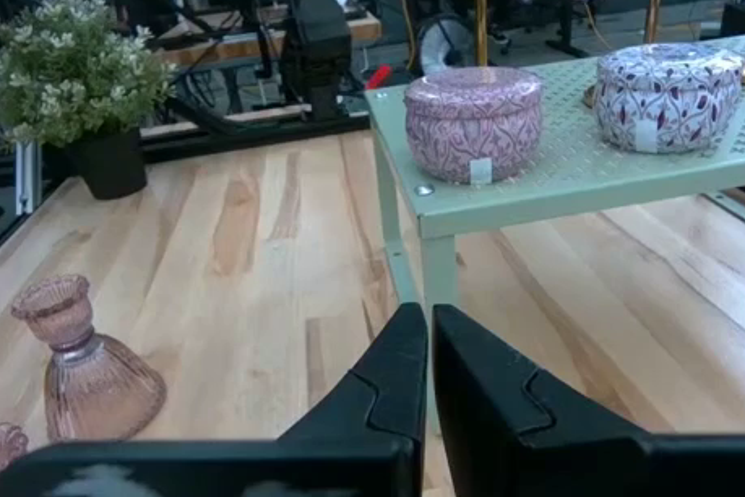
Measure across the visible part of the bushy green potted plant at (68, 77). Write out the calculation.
Real span: about 15.8 cm
Edge pixels: (50, 148), (89, 1)
Apparent span = sqrt((89 - 50)^2 + (148 - 1)^2) = 152 px
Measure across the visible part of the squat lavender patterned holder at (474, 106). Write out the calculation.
Real span: about 5.9 cm
Edge pixels: (406, 125), (541, 125)
Apparent span = 541 - 406 = 135 px
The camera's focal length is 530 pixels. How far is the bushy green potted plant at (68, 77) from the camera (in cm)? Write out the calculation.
Distance = focal length * real span / apparent span = 530 * 15.8 / 152 = 55.1 cm
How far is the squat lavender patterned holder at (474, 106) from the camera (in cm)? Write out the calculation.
Distance = focal length * real span / apparent span = 530 * 5.9 / 135 = 23.2 cm
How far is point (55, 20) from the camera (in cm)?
52.1
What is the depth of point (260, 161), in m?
0.669
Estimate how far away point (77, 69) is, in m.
0.525
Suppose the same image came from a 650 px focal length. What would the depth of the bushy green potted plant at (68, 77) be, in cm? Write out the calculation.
Distance = focal length * real span / apparent span = 650 * 15.8 / 152 = 67.6 cm
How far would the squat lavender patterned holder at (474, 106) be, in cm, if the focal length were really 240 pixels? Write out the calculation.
Distance = focal length * real span / apparent span = 240 * 5.9 / 135 = 10.5 cm
